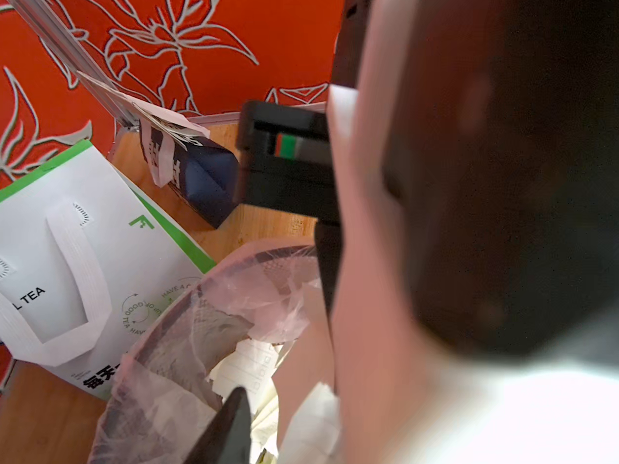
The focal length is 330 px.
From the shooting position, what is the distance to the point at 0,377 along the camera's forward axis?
55.7 centimetres

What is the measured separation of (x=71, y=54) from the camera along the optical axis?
2.130 feet

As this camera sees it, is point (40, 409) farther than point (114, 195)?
Yes

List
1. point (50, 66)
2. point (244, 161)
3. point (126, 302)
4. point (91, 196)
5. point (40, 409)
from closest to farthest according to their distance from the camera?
1. point (244, 161)
2. point (91, 196)
3. point (126, 302)
4. point (40, 409)
5. point (50, 66)

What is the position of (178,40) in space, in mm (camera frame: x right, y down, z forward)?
(-255, -352, 639)

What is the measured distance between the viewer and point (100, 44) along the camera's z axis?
658mm

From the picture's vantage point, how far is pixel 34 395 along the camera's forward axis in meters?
0.527

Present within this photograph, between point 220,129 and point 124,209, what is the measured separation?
378 mm

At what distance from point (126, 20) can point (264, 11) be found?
0.264 meters

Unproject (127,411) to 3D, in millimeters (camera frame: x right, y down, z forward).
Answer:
(-112, 104, 214)

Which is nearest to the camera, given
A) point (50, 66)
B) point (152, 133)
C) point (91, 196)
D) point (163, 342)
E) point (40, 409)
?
point (163, 342)

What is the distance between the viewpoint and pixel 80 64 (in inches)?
26.30

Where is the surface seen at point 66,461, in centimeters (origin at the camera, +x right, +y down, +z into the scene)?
(-32.7, 28.9, 47.3)

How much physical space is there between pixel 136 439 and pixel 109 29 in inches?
27.36

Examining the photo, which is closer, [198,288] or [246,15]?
[198,288]

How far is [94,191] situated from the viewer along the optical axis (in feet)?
1.140

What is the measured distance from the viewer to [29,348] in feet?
1.099

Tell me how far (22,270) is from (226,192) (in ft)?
0.908

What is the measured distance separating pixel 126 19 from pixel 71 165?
430 mm

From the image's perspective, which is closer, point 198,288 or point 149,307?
point 198,288

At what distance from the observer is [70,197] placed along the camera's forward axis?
341 millimetres

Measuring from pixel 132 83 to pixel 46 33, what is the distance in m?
0.158

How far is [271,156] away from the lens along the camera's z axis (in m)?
0.089
